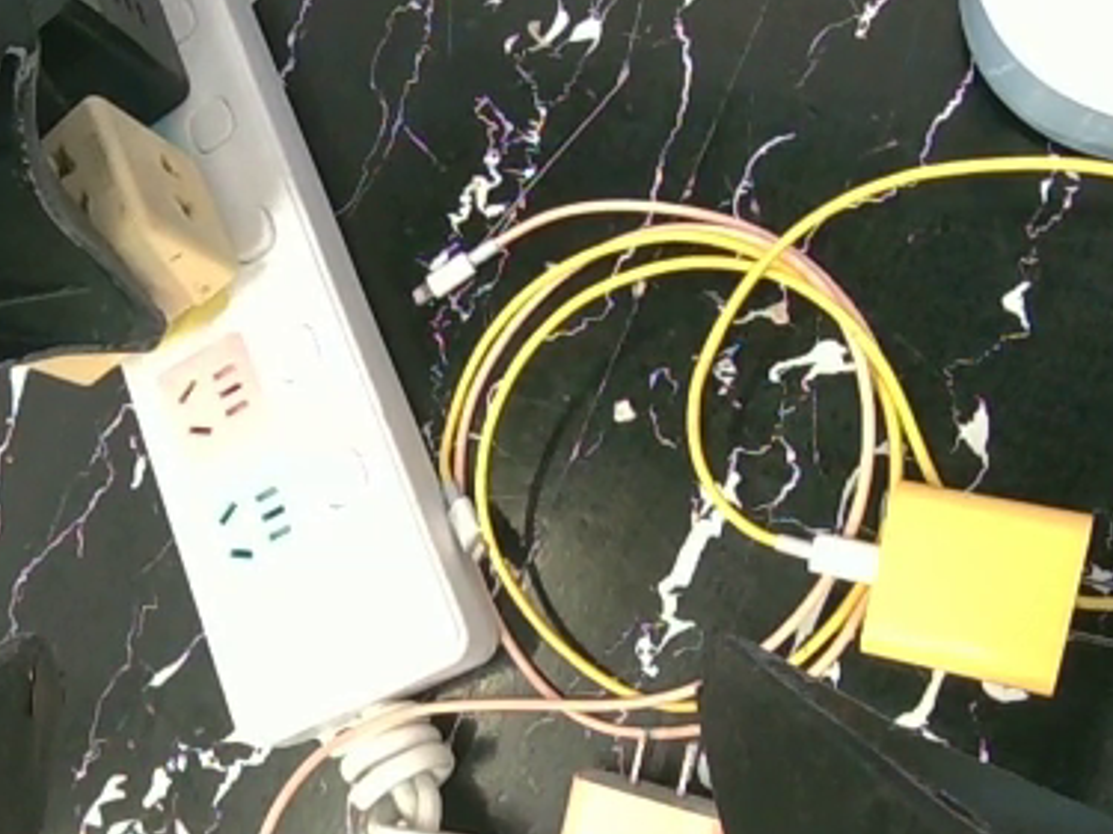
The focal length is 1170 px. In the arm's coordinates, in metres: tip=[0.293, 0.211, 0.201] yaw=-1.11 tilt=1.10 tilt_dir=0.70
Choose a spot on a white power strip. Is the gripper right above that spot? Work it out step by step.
White power strip: at (342, 601)
Going straight down, the gripper lands at: (686, 689)
Offset right in the picture ≈ -0.089 m
Offset up in the picture ≈ 0.026 m
Picture right, in the arm's axes = (cos(yaw), sin(yaw)) = (cos(-1.11), sin(-1.11)) = (0.445, -0.896)
Picture up, in the arm's axes = (-sin(yaw), cos(yaw)) = (0.896, 0.445)
Move = offset right × picture right + offset up × picture up = -0.089 × (0.445, -0.896) + 0.026 × (0.896, 0.445) = (-0.016, 0.091) m
Target = tip + move = (0.293, 0.211) + (-0.016, 0.091) = (0.277, 0.302) m
Distance to move = √((-0.016)² + 0.091²) = 0.092 m
Lined up (within 0.02 m)? 0.092 ≥ 0.02, so no
